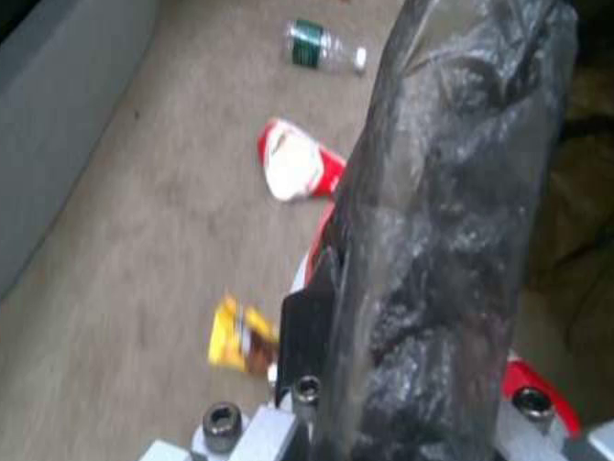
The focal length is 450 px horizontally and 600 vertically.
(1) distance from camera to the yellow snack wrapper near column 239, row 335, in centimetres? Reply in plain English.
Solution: I'd estimate 57.9 cm.
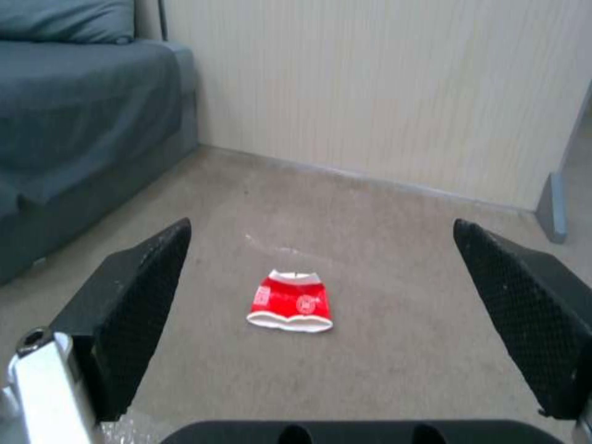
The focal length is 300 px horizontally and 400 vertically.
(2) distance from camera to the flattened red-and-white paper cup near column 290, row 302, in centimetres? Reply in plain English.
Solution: I'd estimate 62.3 cm.
